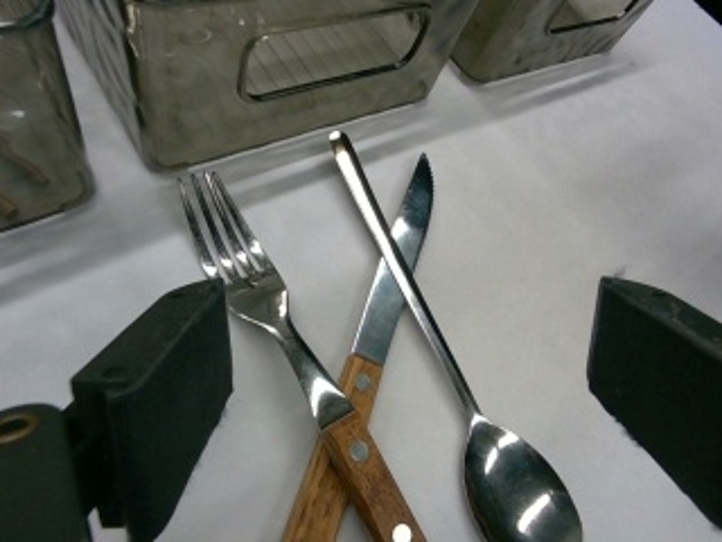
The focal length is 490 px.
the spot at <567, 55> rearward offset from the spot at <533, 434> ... 0.12 m.
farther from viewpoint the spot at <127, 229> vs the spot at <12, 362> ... The spot at <127, 229>.
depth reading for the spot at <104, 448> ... 0.07 m.
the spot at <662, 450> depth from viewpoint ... 0.08 m.
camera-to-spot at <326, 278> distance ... 0.20 m.
